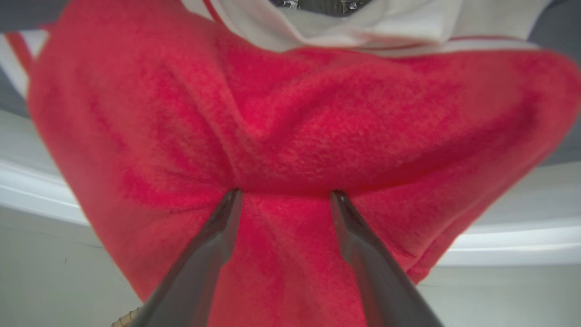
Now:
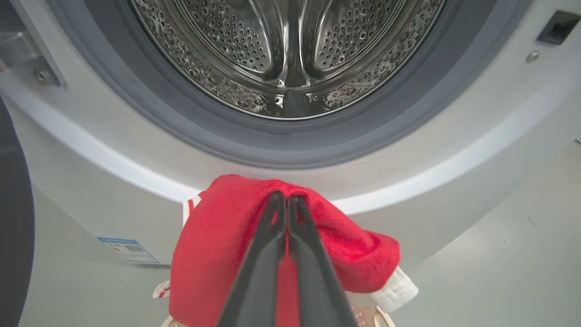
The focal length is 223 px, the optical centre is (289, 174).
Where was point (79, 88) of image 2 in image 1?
out of view
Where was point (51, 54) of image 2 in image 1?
out of view
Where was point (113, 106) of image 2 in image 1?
out of view
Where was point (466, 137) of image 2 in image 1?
out of view
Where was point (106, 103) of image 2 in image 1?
out of view
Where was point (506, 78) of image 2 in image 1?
out of view
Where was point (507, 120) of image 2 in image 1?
out of view
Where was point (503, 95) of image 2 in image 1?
out of view
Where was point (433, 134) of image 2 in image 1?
out of view
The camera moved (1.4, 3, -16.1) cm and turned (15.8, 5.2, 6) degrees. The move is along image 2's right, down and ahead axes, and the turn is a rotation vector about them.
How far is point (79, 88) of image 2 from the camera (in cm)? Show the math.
Match in image 1: out of view, so can't triangulate
Estimated depth ≈ 18.4 cm
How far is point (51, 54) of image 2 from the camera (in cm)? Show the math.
Match in image 1: out of view, so can't triangulate
Estimated depth ≈ 16.4 cm
